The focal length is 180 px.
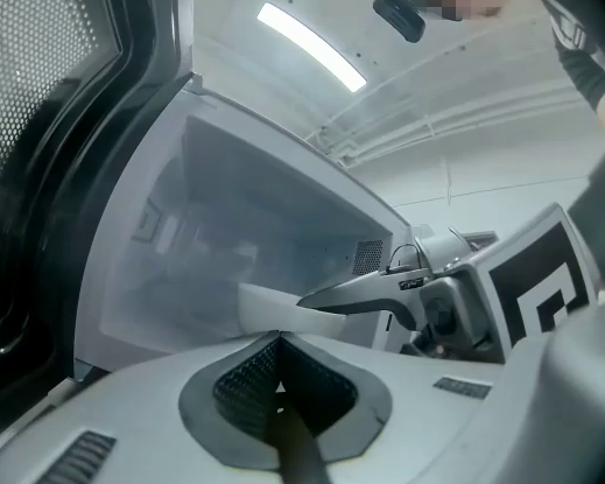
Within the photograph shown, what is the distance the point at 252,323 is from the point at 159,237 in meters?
0.258

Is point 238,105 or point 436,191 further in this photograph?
point 436,191

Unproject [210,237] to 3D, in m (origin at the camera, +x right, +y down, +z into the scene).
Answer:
(-0.198, -0.010, 0.348)

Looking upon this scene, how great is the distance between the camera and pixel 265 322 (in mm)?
115

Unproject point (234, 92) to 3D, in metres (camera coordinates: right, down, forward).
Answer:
(-1.039, -2.446, 2.213)

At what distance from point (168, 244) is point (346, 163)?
281.5cm

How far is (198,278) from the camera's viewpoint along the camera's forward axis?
1.092ft

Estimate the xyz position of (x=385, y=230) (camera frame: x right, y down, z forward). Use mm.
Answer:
(115, -16, 235)

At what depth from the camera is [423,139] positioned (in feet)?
5.575

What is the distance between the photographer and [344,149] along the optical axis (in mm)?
2512

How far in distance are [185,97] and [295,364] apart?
7.98 inches

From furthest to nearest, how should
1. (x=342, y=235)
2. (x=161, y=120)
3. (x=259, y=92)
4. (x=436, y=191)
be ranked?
(x=259, y=92), (x=436, y=191), (x=342, y=235), (x=161, y=120)

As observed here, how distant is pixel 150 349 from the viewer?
3.26 inches

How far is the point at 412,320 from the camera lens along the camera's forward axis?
109mm

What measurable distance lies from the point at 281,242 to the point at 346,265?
0.628ft

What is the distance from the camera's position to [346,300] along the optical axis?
0.125 meters

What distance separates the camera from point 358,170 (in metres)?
2.906

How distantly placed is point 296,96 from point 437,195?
2.338 m

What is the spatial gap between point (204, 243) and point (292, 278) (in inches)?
8.54

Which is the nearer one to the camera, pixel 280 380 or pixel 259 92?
pixel 280 380

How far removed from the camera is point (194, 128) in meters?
0.117

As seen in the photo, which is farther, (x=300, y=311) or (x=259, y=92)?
(x=259, y=92)

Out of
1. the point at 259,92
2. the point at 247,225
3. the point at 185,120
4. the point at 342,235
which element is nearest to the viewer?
the point at 185,120
